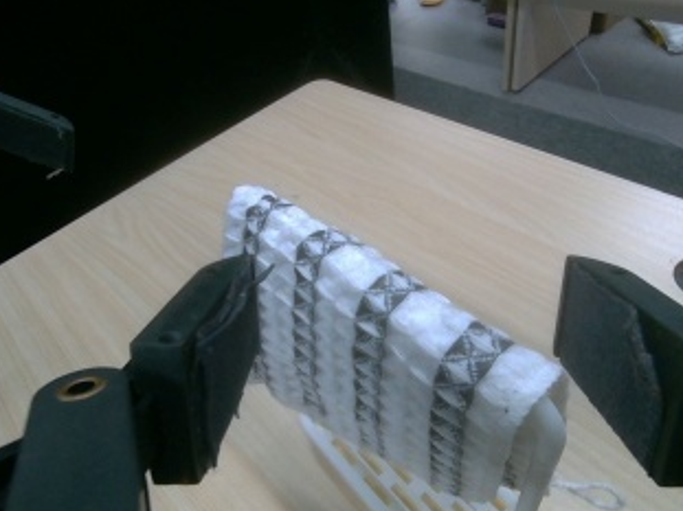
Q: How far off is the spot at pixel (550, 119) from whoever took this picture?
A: 156.8 cm
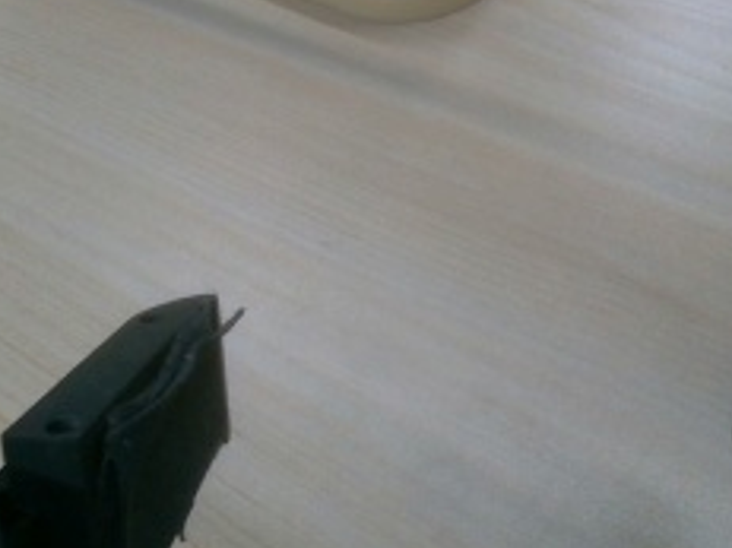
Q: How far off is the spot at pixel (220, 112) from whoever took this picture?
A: 19.0 cm
